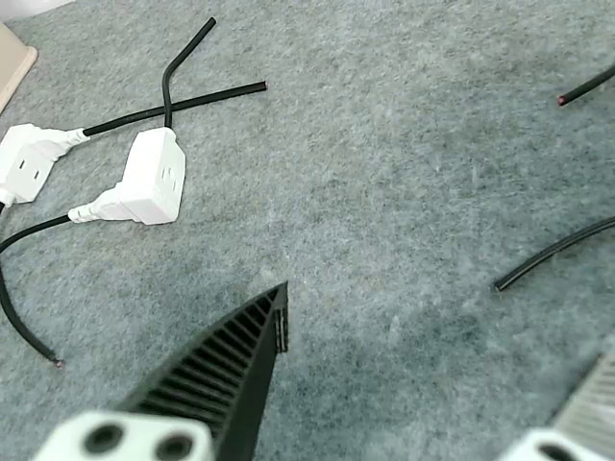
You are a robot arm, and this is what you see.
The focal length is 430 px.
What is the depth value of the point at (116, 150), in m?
0.286 m

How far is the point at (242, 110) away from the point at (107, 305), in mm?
134 mm

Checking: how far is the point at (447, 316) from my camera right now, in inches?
6.4 in

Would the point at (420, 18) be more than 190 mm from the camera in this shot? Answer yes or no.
yes

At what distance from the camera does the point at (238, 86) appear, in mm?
275 mm

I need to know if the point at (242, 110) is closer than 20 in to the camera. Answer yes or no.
yes

